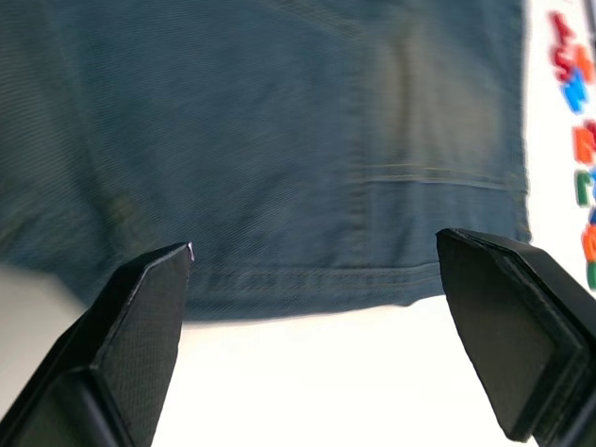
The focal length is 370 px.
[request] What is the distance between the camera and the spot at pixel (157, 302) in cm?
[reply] 8 cm.
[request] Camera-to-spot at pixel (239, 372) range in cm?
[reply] 17 cm.
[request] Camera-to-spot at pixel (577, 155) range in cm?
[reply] 43 cm.
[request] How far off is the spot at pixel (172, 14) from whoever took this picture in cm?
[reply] 16 cm.
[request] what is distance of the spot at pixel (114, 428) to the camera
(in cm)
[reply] 6 cm.
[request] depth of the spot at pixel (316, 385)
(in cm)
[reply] 19 cm.
